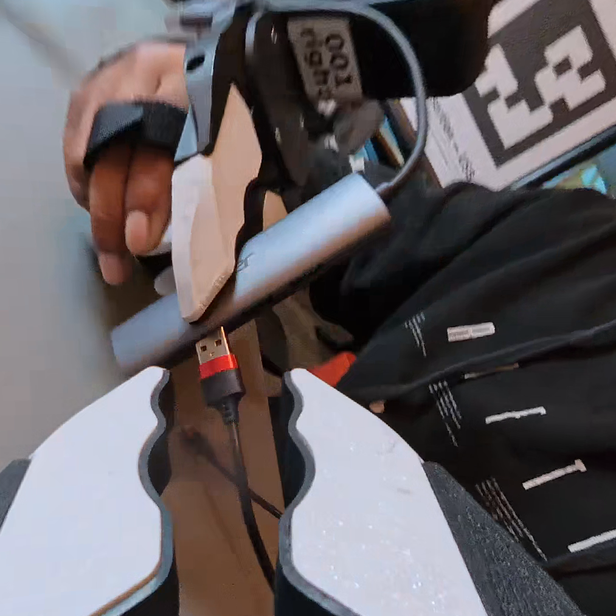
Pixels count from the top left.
Distance of the red-collared plug at pixel (x=217, y=356) from the lens? Roughly is fine. Don't use digits. Seventeen centimetres
Report the depth value at the spot at pixel (x=43, y=314). Roughly is fine. Don't use digits. Twenty-two centimetres
how far is the red-collared plug at pixel (x=217, y=356) from the black-and-white marker board at pixel (x=562, y=65) in real life
Roughly is fine. Don't use digits. Seventy-two centimetres
Judging by depth only, is the hub at pixel (x=315, y=224) nearer to the viewer than the black-and-white marker board at pixel (x=562, y=65)? Return a boolean. True
Which one's nearer, the spot at pixel (x=107, y=343) or the spot at pixel (x=61, y=114)? The spot at pixel (x=107, y=343)
